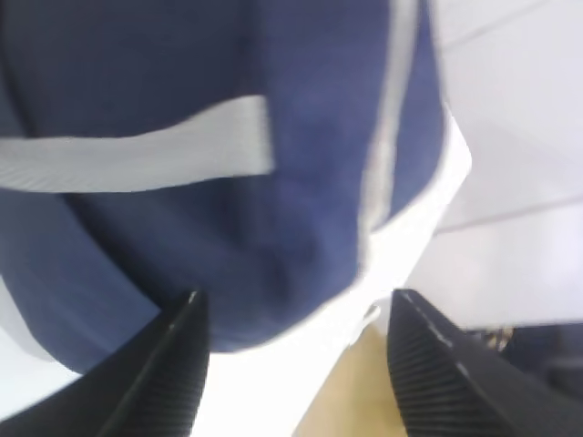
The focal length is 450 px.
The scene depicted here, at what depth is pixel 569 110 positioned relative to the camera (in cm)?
67.4

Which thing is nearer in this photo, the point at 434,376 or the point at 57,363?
the point at 434,376

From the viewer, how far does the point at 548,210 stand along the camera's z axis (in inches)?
30.32

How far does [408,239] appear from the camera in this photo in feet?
1.901

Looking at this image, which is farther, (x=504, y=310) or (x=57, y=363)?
(x=504, y=310)

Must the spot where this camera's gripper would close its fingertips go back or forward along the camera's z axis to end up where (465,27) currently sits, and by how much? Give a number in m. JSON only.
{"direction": "forward", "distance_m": 0.534}

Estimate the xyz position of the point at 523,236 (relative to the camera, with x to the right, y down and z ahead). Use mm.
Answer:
(416, 59, 811)

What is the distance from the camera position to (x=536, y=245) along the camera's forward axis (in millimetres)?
812

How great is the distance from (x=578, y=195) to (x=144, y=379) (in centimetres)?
82.8

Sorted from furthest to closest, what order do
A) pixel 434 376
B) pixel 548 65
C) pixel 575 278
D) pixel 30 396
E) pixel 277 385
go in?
pixel 575 278
pixel 548 65
pixel 277 385
pixel 30 396
pixel 434 376

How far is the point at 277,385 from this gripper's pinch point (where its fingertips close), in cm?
26.8

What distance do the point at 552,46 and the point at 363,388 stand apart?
1367 millimetres

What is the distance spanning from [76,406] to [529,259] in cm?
89.9

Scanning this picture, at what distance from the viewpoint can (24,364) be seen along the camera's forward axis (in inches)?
9.58

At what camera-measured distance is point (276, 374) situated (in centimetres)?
36.5

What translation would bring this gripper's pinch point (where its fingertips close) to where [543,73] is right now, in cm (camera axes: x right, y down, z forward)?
(36.4, -22.1, 53.7)

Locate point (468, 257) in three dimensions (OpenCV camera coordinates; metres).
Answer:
(0.342, 0.104, 0.871)

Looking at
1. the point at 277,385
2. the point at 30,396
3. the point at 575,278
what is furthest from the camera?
the point at 575,278

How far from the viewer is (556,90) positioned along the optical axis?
2.182 ft

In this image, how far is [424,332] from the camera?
94mm

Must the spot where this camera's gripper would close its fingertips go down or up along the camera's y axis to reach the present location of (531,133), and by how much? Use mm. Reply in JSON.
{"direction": "up", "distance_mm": 142}

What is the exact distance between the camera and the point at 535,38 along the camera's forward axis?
25.01 inches

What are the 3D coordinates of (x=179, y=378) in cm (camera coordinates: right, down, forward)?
(-2.3, 3.6, 9.4)

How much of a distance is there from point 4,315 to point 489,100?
69.2cm

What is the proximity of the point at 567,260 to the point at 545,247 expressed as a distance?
4.8 cm

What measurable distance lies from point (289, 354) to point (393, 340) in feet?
0.927

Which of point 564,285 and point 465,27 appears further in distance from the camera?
point 564,285
